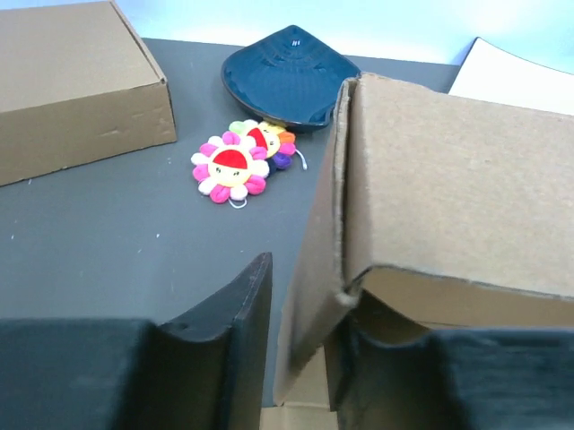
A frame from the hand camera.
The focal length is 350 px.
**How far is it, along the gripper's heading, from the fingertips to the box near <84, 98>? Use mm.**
About 167 mm

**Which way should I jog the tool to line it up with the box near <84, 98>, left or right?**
Left

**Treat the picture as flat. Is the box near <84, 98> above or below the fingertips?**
Above

